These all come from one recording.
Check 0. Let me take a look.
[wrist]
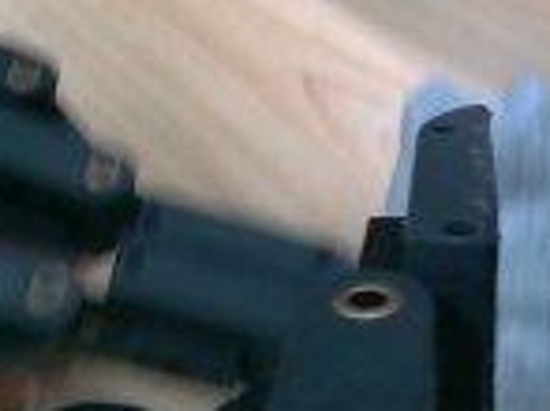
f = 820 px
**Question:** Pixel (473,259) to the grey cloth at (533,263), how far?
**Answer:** 0.09 metres

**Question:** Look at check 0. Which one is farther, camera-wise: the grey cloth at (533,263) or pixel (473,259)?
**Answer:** the grey cloth at (533,263)

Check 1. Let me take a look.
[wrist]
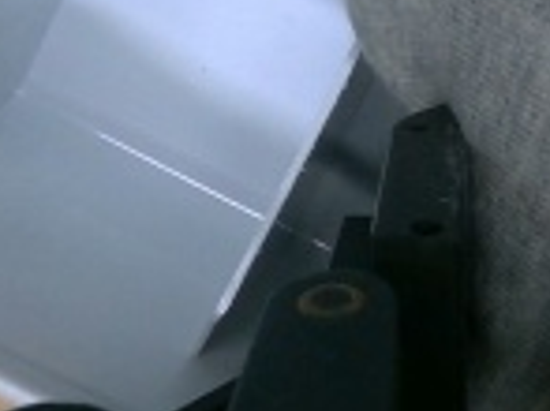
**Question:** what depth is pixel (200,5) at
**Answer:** 0.16 metres

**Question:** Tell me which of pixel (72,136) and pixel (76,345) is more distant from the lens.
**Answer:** pixel (72,136)

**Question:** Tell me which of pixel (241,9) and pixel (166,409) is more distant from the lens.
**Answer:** pixel (241,9)

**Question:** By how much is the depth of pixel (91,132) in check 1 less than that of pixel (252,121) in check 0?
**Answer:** 0.04 metres

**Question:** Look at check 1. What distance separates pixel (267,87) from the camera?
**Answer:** 0.17 metres

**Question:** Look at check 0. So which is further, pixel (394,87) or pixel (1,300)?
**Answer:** pixel (394,87)

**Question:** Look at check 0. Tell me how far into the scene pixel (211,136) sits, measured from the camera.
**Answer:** 0.21 metres

